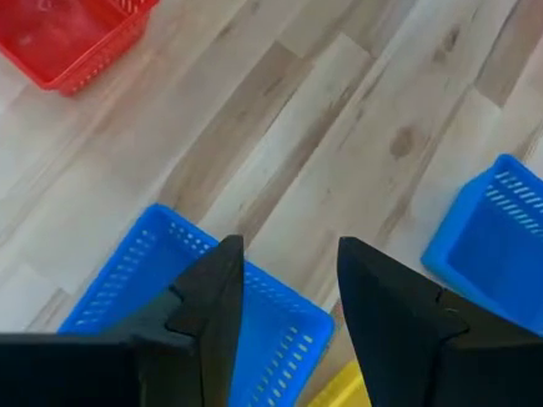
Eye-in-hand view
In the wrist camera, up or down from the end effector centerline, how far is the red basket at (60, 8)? 8.1 centimetres up
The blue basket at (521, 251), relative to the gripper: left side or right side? right
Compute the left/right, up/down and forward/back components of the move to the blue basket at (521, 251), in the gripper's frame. 23.5 centimetres right, then 13.3 centimetres down, then 24.1 centimetres forward
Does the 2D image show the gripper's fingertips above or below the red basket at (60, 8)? below
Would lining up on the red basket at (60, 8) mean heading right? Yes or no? no
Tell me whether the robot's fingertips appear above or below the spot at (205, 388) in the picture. above
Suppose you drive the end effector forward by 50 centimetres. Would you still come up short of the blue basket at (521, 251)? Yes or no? no
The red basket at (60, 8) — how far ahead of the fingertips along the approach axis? 27.5 centimetres
